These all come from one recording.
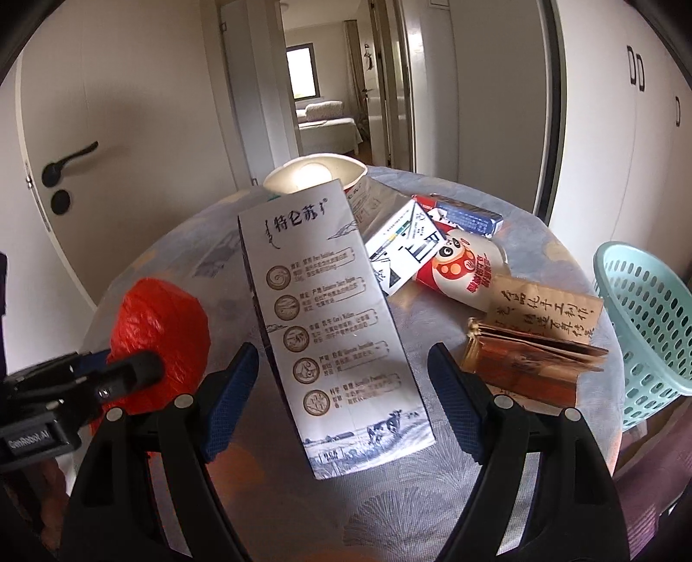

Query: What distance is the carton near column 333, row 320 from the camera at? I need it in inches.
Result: The distance between the lens and the carton near column 333, row 320 is 4.2 in.
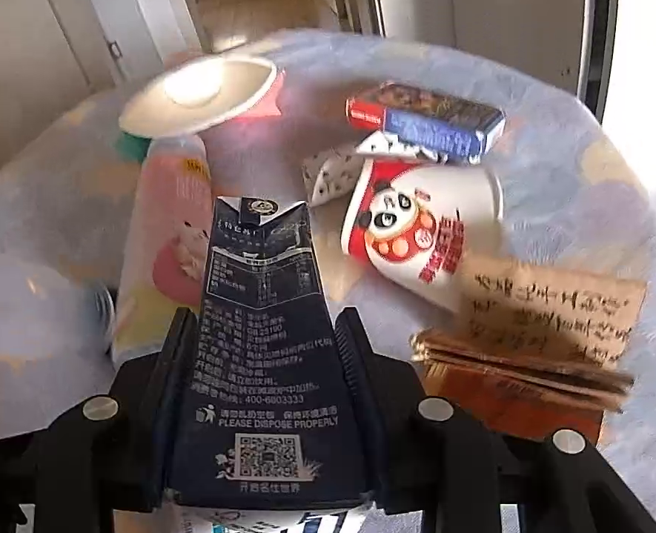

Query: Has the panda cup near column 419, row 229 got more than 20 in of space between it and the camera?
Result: No.
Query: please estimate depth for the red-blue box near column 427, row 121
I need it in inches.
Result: By my estimate, the red-blue box near column 427, row 121 is 10.1 in from the camera.
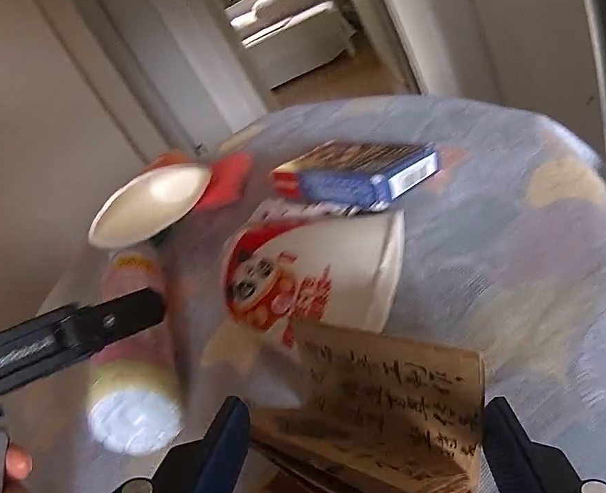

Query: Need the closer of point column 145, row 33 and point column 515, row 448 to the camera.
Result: Of the two, point column 145, row 33 and point column 515, row 448, the one nearest the camera is point column 515, row 448.
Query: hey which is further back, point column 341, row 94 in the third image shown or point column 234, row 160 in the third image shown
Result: Given point column 341, row 94 in the third image shown and point column 234, row 160 in the third image shown, the farther one from the lens is point column 341, row 94 in the third image shown.
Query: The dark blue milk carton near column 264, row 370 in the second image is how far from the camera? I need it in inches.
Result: Looking through the camera, the dark blue milk carton near column 264, row 370 in the second image is about 4.1 in away.
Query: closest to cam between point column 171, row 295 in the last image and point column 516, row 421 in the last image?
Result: Between point column 171, row 295 in the last image and point column 516, row 421 in the last image, the one closer to the camera is point column 516, row 421 in the last image.
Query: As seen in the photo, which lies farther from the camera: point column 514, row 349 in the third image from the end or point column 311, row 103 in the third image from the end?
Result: In terms of distance to the camera, between point column 514, row 349 in the third image from the end and point column 311, row 103 in the third image from the end the larger belongs to point column 311, row 103 in the third image from the end.
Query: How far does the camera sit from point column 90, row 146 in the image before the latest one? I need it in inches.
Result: From the lens, point column 90, row 146 in the image before the latest one is about 14.1 in away.
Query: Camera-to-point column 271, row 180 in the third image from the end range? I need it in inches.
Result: Along the camera's viewing axis, point column 271, row 180 in the third image from the end is 9.9 in out.
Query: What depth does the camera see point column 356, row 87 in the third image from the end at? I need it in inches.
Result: The estimated depth of point column 356, row 87 in the third image from the end from the camera is 151.1 in.
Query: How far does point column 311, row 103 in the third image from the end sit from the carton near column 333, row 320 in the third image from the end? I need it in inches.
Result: The 3D distance between the carton near column 333, row 320 in the third image from the end and point column 311, row 103 in the third image from the end comes to 200.1 in.
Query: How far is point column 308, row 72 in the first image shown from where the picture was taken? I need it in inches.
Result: Looking through the camera, point column 308, row 72 in the first image shown is about 147.4 in away.
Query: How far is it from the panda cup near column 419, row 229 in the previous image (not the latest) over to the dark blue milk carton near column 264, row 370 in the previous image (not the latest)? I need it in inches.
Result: The distance from the panda cup near column 419, row 229 in the previous image (not the latest) to the dark blue milk carton near column 264, row 370 in the previous image (not the latest) is 4.8 in.
